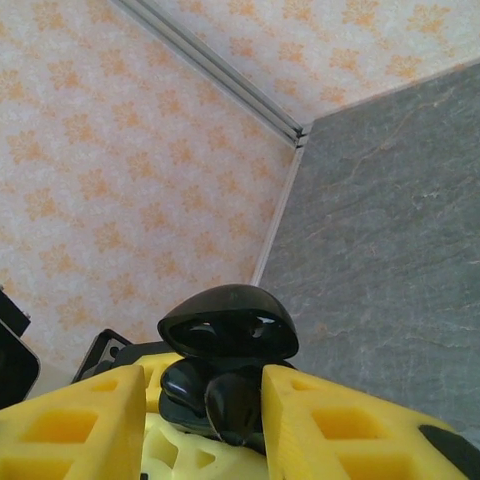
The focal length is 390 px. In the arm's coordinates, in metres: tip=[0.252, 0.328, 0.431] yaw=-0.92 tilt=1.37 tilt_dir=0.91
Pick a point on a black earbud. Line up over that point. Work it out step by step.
Black earbud: at (234, 406)
Going straight down, the gripper lands at: (217, 388)
Gap right in the image ≈ 0.002 m
Gap up in the image ≈ -0.004 m
Image right, in the arm's axes = (cos(yaw), sin(yaw)) = (cos(-0.92), sin(-0.92)) = (0.606, -0.796)
Image up, in the arm's axes = (-sin(yaw), cos(yaw)) = (0.796, 0.606)
Move = gap right * image right + gap up * image up = 0.002 * (0.606, -0.796) + (-0.004) * (0.796, 0.606) = (-0.002, -0.004) m
Target = tip + move = (0.252, 0.328) + (-0.002, -0.004) = (0.250, 0.324) m
Length of the move = sqrt((-0.002)^2 + (-0.004)^2) = 0.004 m
Lined up to begin with (within 0.02 m)? 0.004 < 0.02, so yes
